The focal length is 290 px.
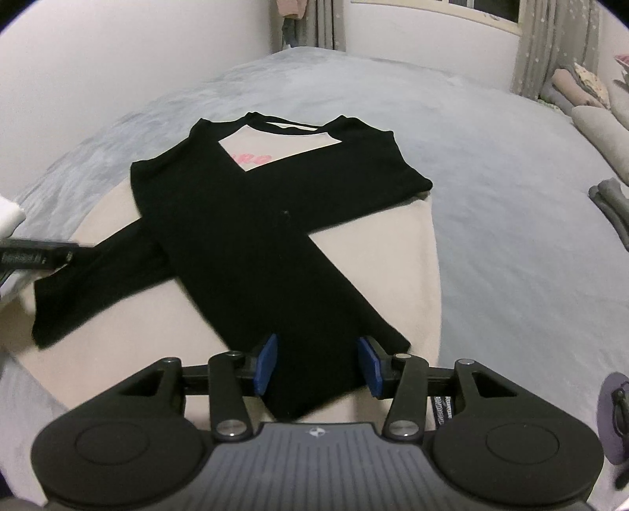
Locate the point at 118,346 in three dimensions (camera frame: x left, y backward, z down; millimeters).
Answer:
(136, -162, 52)

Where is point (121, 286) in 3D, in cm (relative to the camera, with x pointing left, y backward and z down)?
(15.3, -19.4, 1.3)

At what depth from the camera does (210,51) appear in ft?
4.55

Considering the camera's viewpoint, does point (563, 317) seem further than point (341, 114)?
No

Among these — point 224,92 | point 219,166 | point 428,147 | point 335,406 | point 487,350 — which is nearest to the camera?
point 335,406

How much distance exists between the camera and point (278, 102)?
0.52 meters

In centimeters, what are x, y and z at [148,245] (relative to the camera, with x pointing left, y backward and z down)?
(14.7, -22.5, -2.1)

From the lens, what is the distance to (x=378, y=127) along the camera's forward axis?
0.42 metres

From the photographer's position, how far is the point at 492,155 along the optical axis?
37.9 cm

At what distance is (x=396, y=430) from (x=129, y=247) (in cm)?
25.6

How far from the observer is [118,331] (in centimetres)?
17.0

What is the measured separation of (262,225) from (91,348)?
0.17 meters

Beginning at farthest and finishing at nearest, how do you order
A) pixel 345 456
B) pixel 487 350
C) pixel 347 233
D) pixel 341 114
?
pixel 341 114 > pixel 347 233 > pixel 487 350 > pixel 345 456

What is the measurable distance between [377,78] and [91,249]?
850mm

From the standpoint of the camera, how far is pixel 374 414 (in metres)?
0.14

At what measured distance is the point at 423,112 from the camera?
0.50 meters

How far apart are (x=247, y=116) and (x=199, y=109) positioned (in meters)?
0.20

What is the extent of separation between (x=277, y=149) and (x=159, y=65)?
1.45 m

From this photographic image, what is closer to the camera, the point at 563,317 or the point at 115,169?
the point at 563,317

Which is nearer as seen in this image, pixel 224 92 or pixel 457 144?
pixel 457 144

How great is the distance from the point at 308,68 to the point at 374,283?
0.92 meters

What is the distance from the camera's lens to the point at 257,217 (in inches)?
9.66

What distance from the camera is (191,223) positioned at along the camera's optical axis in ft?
0.79
